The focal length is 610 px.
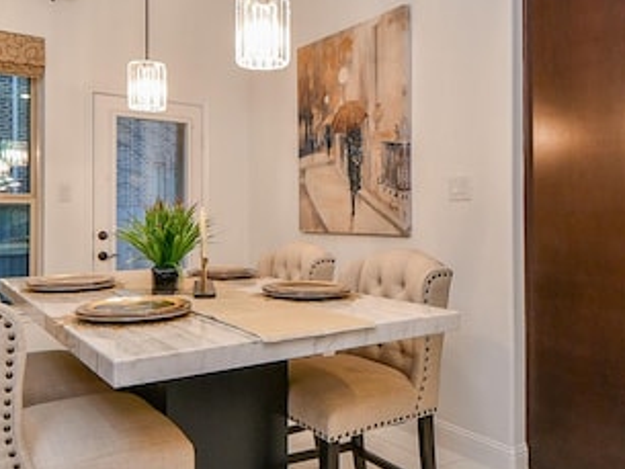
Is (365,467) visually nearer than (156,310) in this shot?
No

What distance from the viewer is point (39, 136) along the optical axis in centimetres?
394

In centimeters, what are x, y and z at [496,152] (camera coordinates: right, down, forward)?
(88, -40, 294)

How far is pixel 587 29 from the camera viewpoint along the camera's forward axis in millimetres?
2623

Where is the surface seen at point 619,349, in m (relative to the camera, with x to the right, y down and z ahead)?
(1.25, 0.46, 2.56)

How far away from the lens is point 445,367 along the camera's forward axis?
322cm

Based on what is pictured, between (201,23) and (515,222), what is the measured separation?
9.59 ft

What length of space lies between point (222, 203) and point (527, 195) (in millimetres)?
2537

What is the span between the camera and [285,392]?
6.95ft

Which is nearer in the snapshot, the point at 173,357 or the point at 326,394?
the point at 173,357

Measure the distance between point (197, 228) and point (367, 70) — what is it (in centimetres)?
179

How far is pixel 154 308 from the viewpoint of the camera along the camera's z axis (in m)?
1.93

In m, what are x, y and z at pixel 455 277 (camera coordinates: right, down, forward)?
(0.74, 0.22, 3.19)

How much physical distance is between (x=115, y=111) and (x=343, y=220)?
1.78 m

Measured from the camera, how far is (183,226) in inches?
98.8

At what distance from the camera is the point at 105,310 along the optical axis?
6.12 ft

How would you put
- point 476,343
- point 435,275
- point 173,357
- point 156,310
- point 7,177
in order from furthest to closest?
1. point 7,177
2. point 476,343
3. point 435,275
4. point 156,310
5. point 173,357

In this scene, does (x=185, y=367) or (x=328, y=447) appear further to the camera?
(x=328, y=447)

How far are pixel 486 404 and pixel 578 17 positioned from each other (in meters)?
1.83

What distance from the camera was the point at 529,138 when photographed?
2.89 meters

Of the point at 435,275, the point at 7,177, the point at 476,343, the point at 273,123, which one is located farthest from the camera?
the point at 273,123

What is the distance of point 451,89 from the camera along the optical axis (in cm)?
316

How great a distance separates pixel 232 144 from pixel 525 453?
3.03 meters
